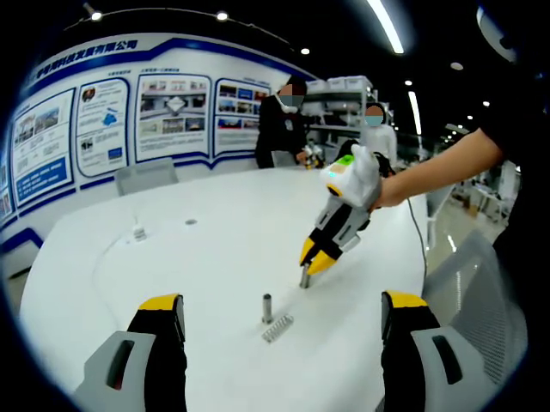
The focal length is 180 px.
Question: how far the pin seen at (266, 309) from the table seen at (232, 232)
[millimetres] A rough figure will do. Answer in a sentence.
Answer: A straight line from the pin seen at (266, 309) to the table seen at (232, 232) would be 291 mm long.

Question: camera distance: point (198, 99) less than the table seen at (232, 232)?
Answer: no

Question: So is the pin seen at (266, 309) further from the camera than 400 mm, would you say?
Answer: no

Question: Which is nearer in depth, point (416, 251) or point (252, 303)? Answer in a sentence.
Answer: Checking point (416, 251) against point (252, 303), the one with less depth is point (252, 303).

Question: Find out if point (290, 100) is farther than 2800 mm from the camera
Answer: no

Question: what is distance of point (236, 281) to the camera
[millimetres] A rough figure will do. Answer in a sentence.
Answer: The distance from the camera to point (236, 281) is 310 mm.

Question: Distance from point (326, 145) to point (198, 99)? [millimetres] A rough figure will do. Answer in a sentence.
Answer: The straight-line distance between point (198, 99) and point (326, 145) is 2018 mm.

